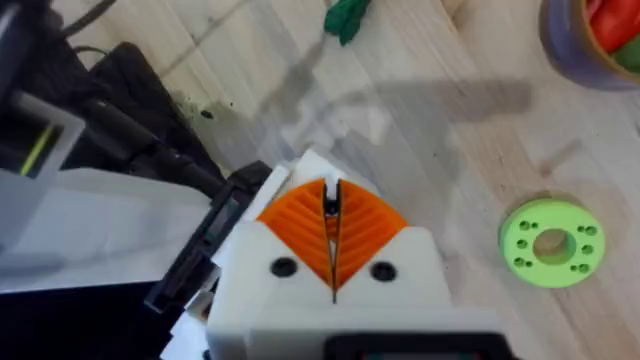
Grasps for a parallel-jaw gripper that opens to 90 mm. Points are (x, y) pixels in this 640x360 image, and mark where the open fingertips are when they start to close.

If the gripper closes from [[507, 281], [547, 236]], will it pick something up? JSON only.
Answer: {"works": true}

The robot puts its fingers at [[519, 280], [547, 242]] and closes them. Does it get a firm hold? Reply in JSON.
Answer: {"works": true}

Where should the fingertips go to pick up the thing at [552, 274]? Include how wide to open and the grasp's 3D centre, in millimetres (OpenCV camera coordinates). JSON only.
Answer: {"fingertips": [[503, 274], [546, 239]], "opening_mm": 55, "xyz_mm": [203, 84, 371]}

